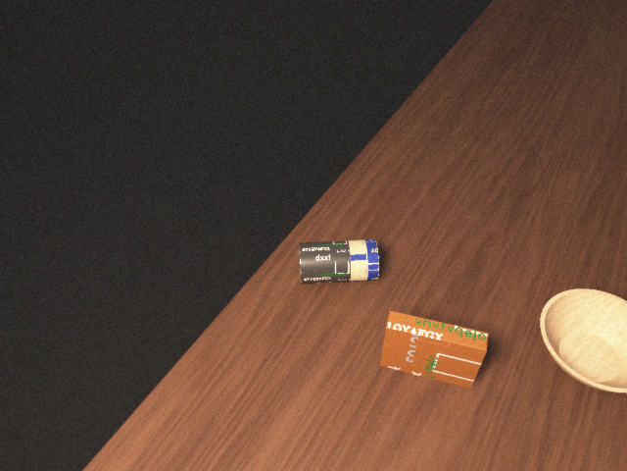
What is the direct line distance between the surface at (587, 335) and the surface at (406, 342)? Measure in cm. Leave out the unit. 14.6
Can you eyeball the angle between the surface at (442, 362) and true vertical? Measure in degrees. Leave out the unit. 0
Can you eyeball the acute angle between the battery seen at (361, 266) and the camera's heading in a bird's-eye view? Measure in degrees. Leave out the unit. 87
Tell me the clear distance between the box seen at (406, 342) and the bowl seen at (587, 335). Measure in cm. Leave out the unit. 4.4
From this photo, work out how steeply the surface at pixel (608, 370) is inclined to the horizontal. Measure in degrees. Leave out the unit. 0
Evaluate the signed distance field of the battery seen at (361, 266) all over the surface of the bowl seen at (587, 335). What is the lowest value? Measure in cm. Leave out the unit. 11.9
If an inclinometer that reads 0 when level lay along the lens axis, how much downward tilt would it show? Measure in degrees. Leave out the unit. 47
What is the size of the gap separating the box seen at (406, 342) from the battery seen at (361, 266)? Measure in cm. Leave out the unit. 5.6
